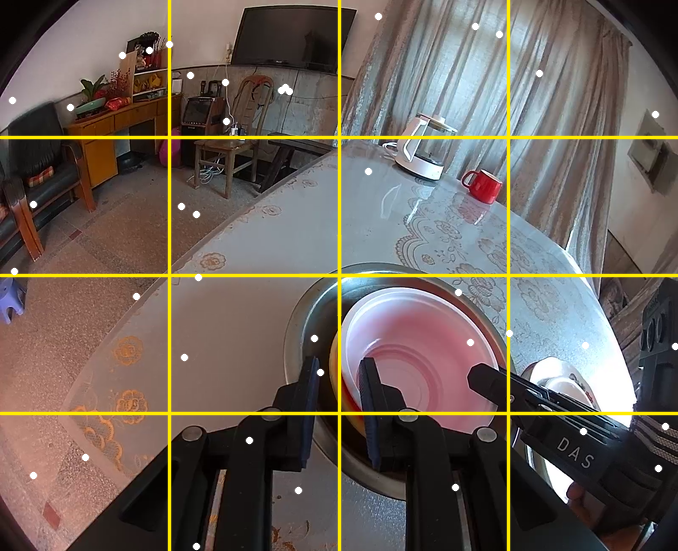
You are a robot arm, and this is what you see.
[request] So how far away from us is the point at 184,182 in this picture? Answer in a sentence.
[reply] Relative to the camera, the point at 184,182 sits at a depth of 181.3 cm.
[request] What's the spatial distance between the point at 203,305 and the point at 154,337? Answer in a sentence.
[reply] From the point at 203,305 to the point at 154,337 it is 5.1 cm.
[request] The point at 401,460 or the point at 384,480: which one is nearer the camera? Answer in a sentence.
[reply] Out of the point at 401,460 and the point at 384,480, closest to the camera is the point at 401,460.
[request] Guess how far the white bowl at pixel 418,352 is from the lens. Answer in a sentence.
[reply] From the lens, the white bowl at pixel 418,352 is about 20.1 cm away.
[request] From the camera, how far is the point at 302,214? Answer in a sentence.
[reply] The distance from the camera to the point at 302,214 is 33.1 cm.
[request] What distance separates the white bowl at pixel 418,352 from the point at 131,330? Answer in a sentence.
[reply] A string stretched from the white bowl at pixel 418,352 to the point at 131,330 would measure 23.7 cm.
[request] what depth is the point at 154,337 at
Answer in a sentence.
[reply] Judging by eye, the point at 154,337 is 16.7 cm from the camera.
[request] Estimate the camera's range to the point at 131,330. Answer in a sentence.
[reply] In camera coordinates, the point at 131,330 has a depth of 16.3 cm.
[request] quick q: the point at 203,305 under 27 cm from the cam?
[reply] yep
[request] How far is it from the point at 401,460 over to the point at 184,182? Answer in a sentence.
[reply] The vector from the point at 401,460 to the point at 184,182 has a length of 243.1 cm.
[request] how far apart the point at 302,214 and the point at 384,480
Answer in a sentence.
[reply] The 3D distance between the point at 302,214 and the point at 384,480 comes to 31.1 cm.
